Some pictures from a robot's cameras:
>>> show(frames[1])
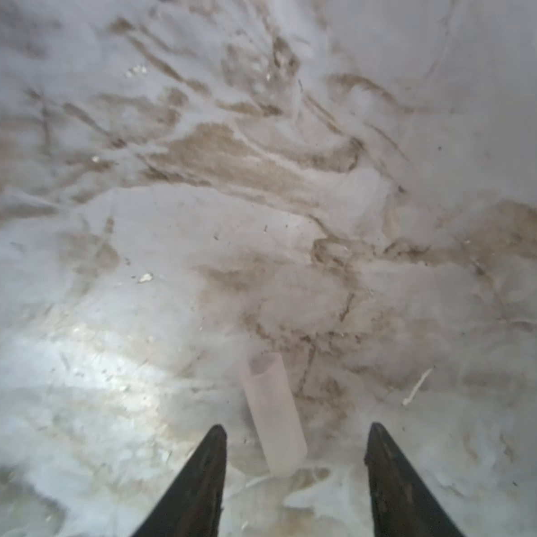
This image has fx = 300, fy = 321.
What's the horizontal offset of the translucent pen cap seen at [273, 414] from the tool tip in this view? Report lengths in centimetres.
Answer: left: 1.0
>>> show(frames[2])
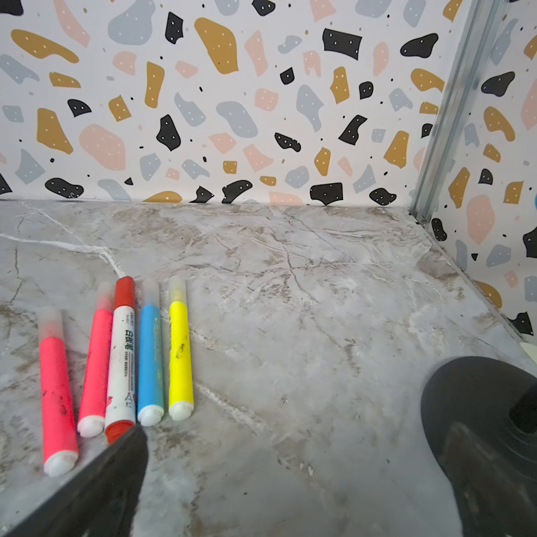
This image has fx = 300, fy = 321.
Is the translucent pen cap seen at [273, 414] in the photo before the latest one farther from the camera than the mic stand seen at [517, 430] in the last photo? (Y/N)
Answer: N
